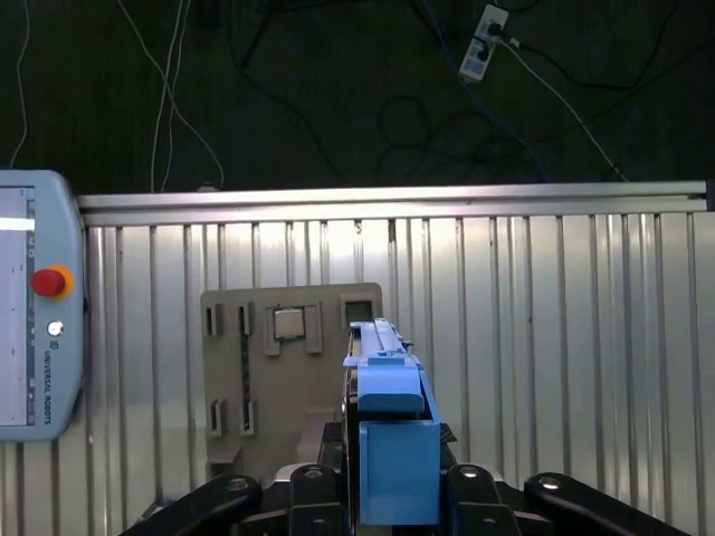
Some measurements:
For the dark floor at pixel (335, 89) versus the small silver chip at pixel (291, 322), the deeper object is the dark floor.
Along the camera's viewing axis, the grey fixture at pixel (291, 370) is 51 centimeters out.
The estimated depth of pixel (609, 94) from the camera is 139 centimeters.
The distance between the lens and the teach pendant at pixel (35, 302) is 48 centimeters.
The depth of the disk at pixel (390, 446) is 11 centimeters.
